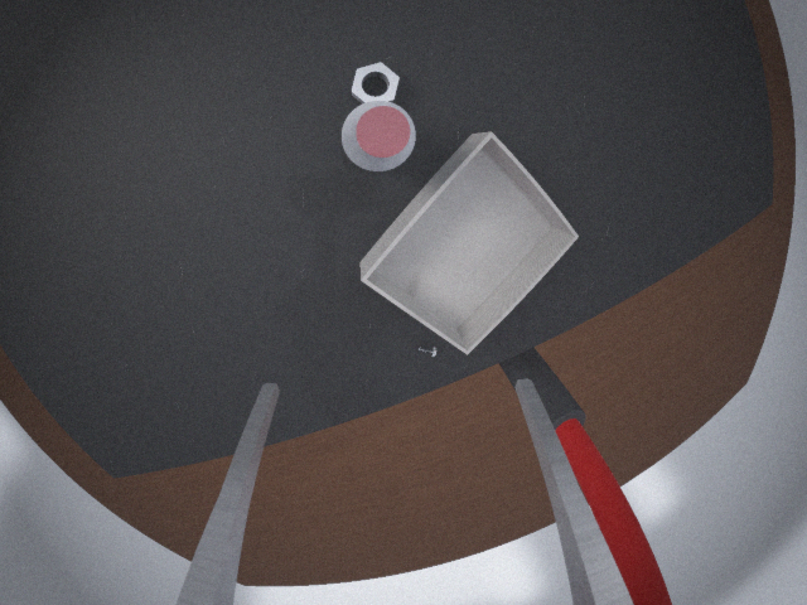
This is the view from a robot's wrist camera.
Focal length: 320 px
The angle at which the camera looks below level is 62 degrees.
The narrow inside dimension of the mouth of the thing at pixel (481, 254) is 0.137 m.
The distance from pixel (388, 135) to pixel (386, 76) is 0.131 m.
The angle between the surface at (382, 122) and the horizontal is 0 degrees.
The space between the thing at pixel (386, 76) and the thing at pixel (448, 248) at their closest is 0.079 m.
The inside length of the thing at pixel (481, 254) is 0.169 m.
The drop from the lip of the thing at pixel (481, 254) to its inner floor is 0.046 m.
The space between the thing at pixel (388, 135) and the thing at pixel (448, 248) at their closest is 0.043 m.
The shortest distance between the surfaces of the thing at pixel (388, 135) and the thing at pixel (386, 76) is 0.007 m.
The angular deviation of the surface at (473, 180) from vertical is 90 degrees.
